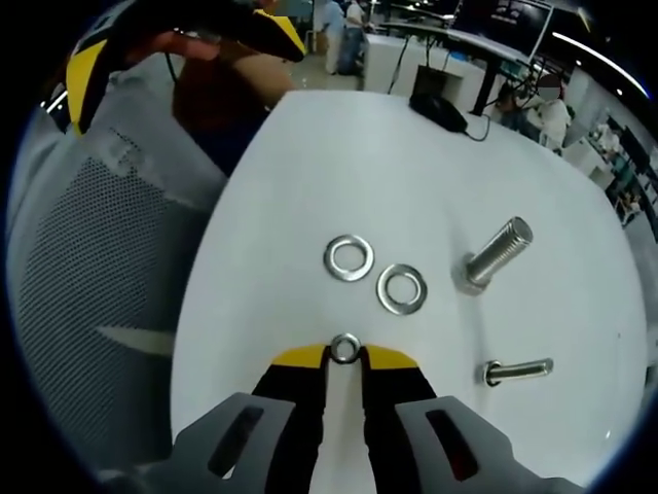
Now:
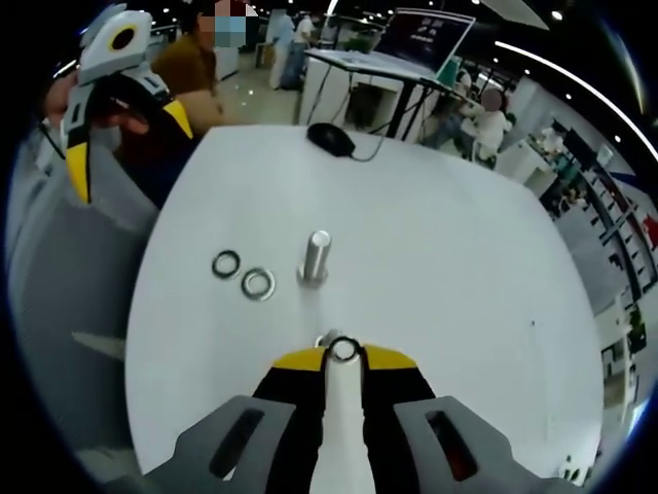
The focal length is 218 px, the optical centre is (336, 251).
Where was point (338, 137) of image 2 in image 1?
[449, 111]
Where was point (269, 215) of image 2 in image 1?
[398, 191]
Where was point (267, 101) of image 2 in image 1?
[326, 85]
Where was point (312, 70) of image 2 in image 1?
[375, 53]
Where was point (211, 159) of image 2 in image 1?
[296, 121]
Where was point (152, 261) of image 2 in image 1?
[217, 249]
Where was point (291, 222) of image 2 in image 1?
[428, 204]
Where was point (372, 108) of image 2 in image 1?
[438, 92]
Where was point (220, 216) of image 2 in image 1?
[325, 188]
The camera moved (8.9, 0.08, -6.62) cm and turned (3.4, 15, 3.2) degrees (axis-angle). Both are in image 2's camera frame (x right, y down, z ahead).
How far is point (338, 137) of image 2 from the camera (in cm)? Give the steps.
In image 1: (449, 111)
Lens distortion: too large to triangulate
Depth by eye ≈ 37.5 cm
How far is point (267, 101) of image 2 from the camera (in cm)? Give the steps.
In image 1: (326, 85)
Lens distortion: too large to triangulate
Depth by eye ≈ 251.8 cm
